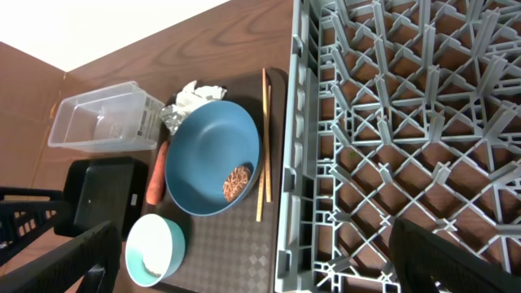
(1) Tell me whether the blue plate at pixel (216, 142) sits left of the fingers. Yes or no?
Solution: Yes
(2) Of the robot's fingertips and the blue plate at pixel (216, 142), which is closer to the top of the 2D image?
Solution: The blue plate at pixel (216, 142)
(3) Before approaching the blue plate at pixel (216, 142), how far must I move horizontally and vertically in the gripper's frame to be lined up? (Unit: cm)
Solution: 8.4 cm left and 13.5 cm down
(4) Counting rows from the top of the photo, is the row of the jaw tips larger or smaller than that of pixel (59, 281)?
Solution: Smaller
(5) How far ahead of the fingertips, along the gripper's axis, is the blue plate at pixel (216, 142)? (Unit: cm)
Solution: 39.5 cm
